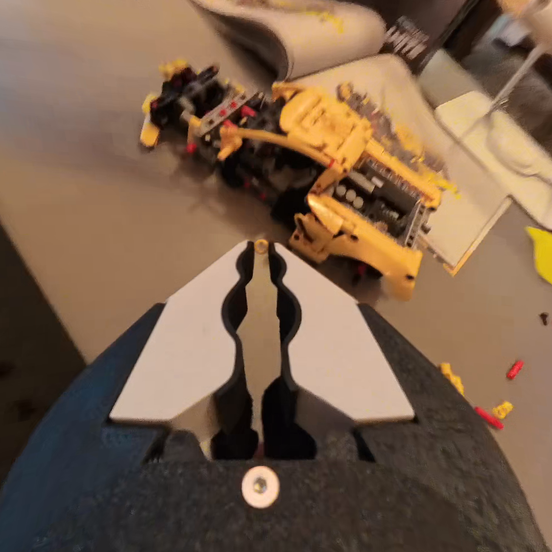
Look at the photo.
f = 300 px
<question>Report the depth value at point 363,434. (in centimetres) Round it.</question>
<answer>6</answer>
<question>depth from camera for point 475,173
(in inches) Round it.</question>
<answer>16</answer>
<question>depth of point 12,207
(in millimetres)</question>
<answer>182</answer>
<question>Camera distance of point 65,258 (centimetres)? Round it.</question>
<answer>18</answer>
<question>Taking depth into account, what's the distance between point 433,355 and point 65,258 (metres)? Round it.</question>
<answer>0.27</answer>
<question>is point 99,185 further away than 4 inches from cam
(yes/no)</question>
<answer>Yes.</answer>
